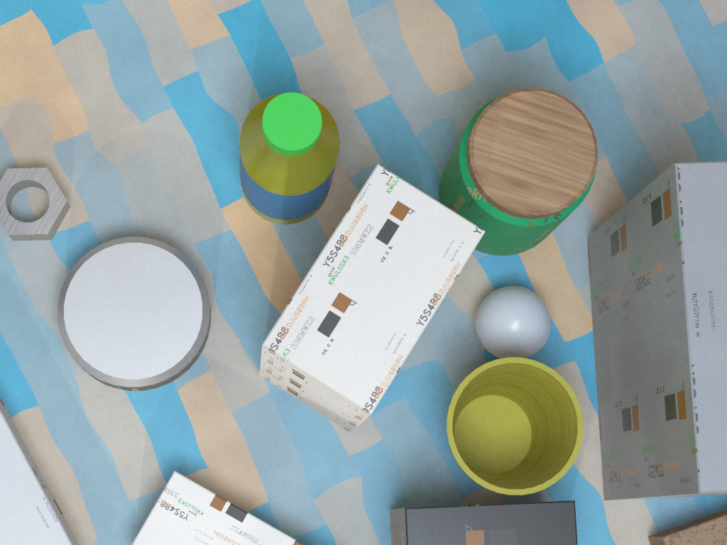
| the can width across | 8.5 centimetres |
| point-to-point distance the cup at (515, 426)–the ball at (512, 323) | 6.8 centimetres |
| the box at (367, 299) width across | 6.2 centimetres |
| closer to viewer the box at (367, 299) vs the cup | The box |
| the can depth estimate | 95.4 centimetres |
